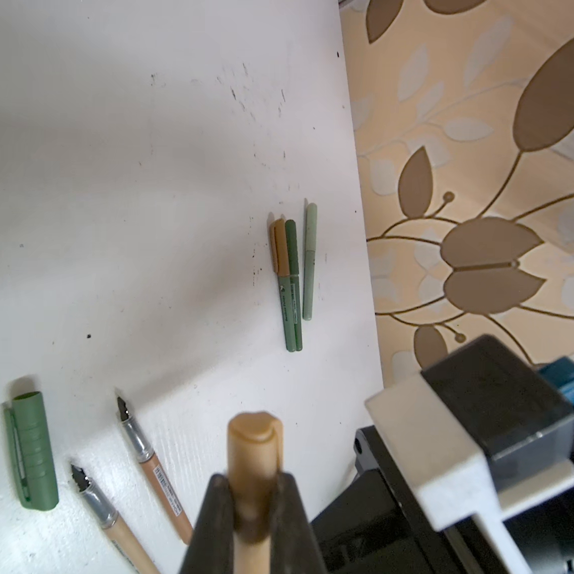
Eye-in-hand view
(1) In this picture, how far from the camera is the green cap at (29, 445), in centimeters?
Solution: 17.0 centimeters
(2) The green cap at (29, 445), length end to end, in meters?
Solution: 0.057 meters
